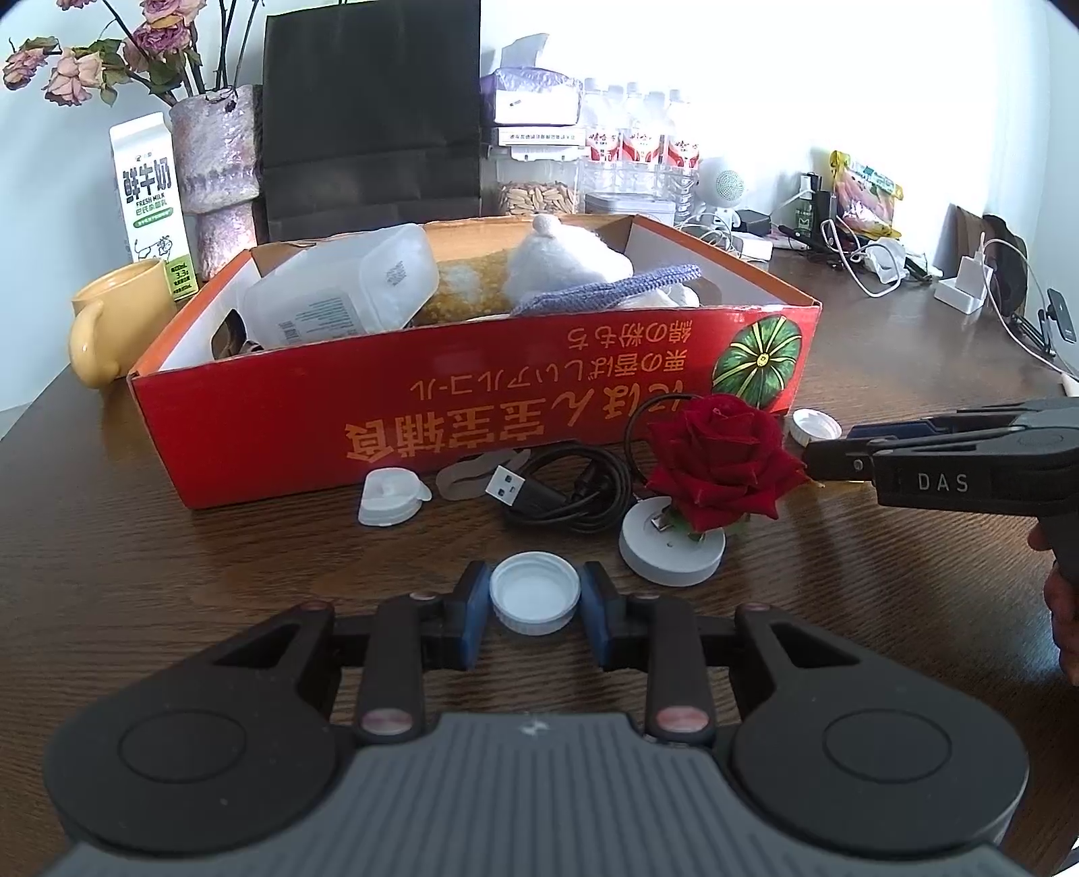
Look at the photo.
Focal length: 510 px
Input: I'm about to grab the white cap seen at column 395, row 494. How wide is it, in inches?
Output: ~1.1in
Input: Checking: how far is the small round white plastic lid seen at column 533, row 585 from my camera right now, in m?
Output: ~0.154m
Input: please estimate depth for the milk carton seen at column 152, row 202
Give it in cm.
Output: ~38.2cm
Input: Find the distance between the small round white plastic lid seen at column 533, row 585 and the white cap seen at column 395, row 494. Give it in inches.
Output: ~2.9in
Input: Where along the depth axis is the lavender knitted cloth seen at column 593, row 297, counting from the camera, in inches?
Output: ~7.7in
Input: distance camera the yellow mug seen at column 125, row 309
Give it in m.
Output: ~0.284m
